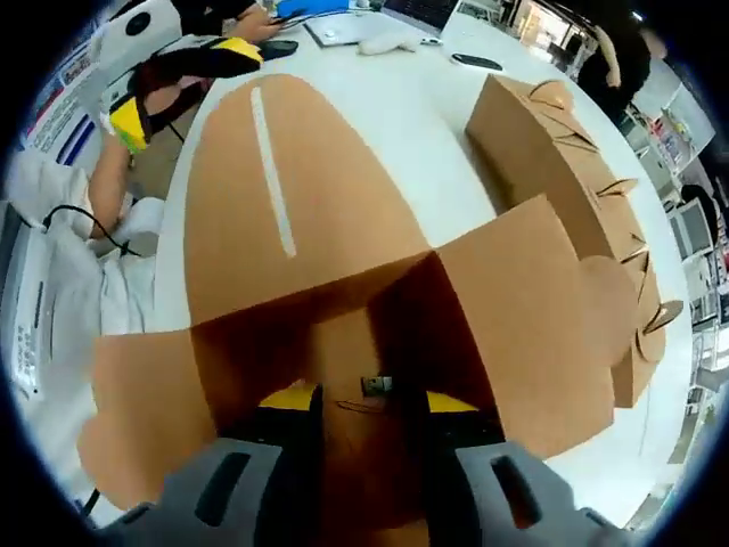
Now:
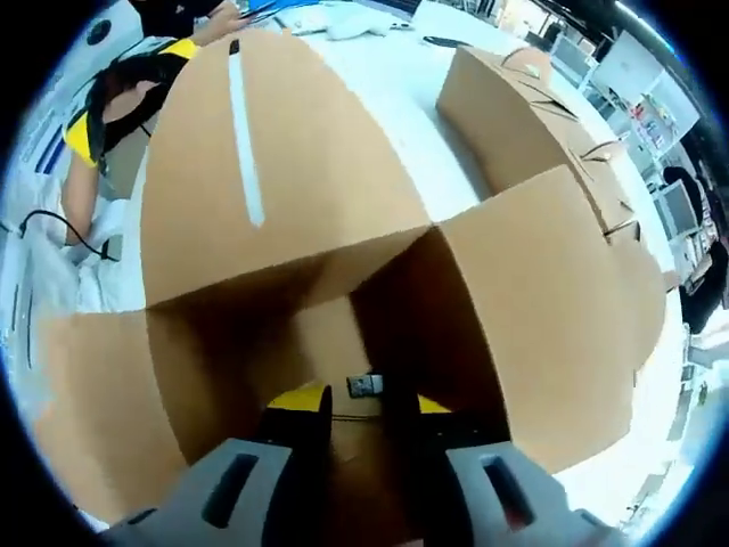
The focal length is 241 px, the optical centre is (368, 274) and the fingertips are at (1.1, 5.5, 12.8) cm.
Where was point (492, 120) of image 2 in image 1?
[516, 149]
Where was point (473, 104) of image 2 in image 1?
[499, 132]
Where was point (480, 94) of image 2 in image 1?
[506, 124]
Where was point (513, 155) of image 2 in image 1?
[532, 183]
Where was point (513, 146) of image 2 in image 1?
[533, 175]
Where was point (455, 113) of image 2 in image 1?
[481, 138]
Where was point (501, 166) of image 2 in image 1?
[521, 191]
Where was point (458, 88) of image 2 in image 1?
[486, 116]
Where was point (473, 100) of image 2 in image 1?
[499, 129]
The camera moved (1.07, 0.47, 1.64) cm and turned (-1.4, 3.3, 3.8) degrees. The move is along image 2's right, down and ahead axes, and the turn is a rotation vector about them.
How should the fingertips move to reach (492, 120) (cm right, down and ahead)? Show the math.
Same point in image 1: (516, 149)
Lens distortion: too large to triangulate
Estimated depth ≈ 14.2 cm
Right of the camera ≈ 9.8 cm
Down from the camera ≈ -12.2 cm
Offset = (right, down, depth) - fingertips = (9.8, -12.2, 14.2) - (1.1, 5.5, 12.8) = (8.7, -17.7, 1.4) cm
Would closing now pinch that exact spot? no
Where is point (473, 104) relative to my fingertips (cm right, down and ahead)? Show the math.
Same point in image 1: (499, 132)
Lens distortion: too large to triangulate
Estimated depth ≈ 15.2 cm
Right of the camera ≈ 8.9 cm
Down from the camera ≈ -14.5 cm
Offset = (right, down, depth) - fingertips = (8.9, -14.5, 15.2) - (1.1, 5.5, 12.8) = (7.8, -20.0, 2.4) cm
Would closing now pinch that exact spot? no
